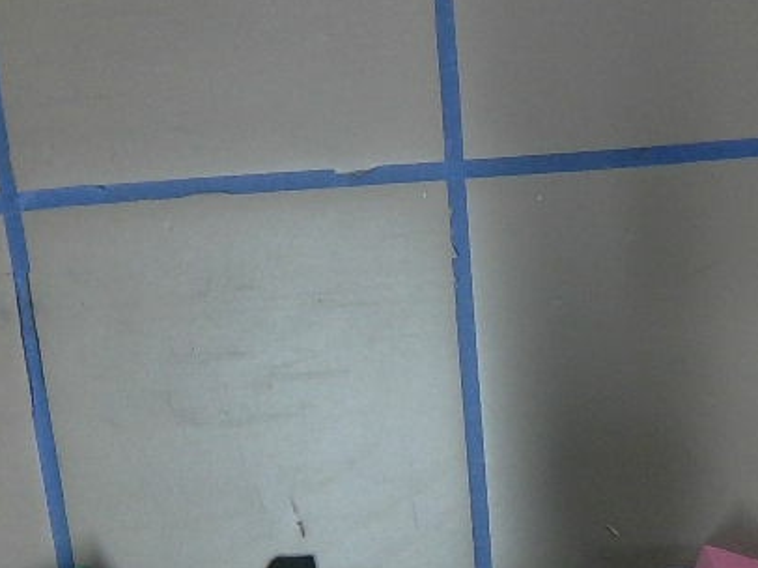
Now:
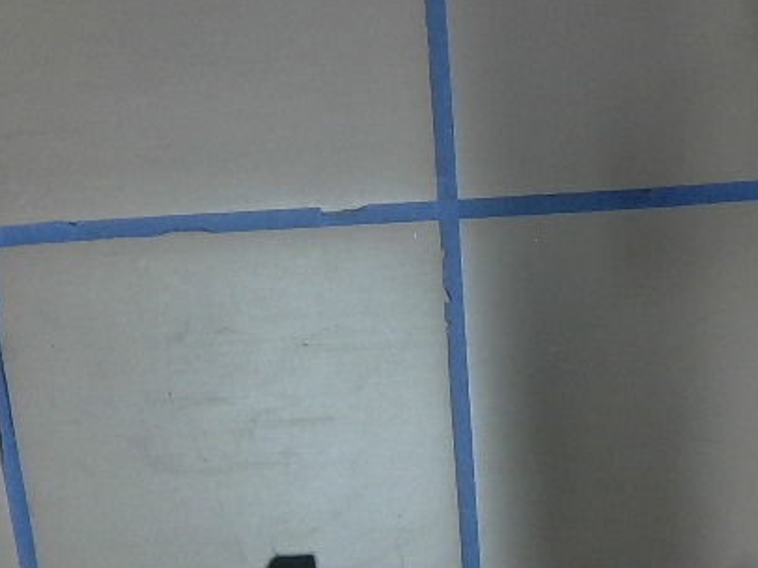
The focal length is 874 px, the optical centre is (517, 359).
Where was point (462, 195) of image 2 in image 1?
[468, 155]
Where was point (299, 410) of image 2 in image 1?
[315, 363]
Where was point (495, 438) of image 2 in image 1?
[502, 388]
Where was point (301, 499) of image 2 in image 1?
[317, 450]
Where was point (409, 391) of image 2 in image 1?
[420, 344]
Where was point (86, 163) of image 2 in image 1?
[114, 129]
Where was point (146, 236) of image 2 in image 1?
[170, 198]
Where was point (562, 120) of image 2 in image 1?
[563, 83]
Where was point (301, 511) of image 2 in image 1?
[317, 461]
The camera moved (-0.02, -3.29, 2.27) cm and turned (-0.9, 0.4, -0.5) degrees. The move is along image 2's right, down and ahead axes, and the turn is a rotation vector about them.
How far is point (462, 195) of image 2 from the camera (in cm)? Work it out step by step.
In image 1: (468, 155)
Lens distortion: small
With the camera's turn undone = (468, 155) rotated by (0.9, -0.4, 0.5) degrees = (464, 140)
Shift in y = 140 - 195 = -55 px
Pixels from centre = 140 - 359 = -219 px
Depth = (focal length * move down - pixels from centre * move ahead) / shift = (874 * (-3.29) - (-219) * 2.27) / (-55) = (-2875.46 - (-497.13)) / (-55) = -2378.33 / (-55) = 43.2 cm
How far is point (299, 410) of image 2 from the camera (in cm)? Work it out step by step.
In image 1: (315, 363)
Lens distortion: small
With the camera's turn undone = (315, 363) rotated by (0.9, -0.4, 0.5) degrees = (309, 347)
Shift in y = 347 - 410 = -63 px
Pixels from centre = 347 - 359 = -12 px
Depth = (focal length * move down - pixels from centre * move ahead) / shift = (874 * (-3.29) - (-12) * 2.27) / (-63) = (-2875.46 - (-27.24)) / (-63) = -2848.22 / (-63) = 45.2 cm
